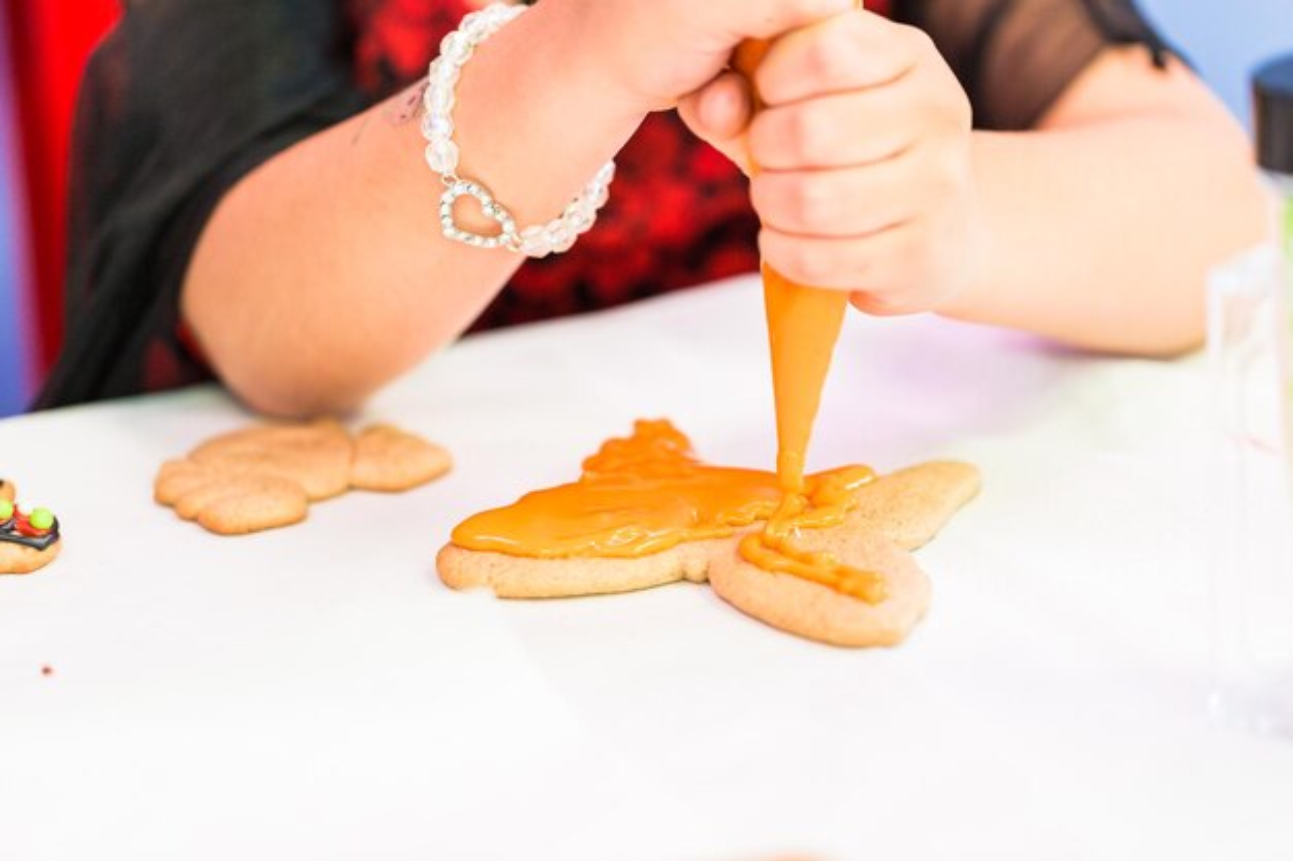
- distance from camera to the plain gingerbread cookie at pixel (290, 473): 66.5 cm.
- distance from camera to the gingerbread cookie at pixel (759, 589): 58.4 cm.
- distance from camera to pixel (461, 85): 64.0 cm.
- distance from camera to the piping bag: 58.0 cm.
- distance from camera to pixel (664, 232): 84.7 cm.
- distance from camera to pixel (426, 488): 66.5 cm.
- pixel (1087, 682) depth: 55.1 cm.
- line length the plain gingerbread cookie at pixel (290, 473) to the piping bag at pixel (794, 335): 16.2 cm.
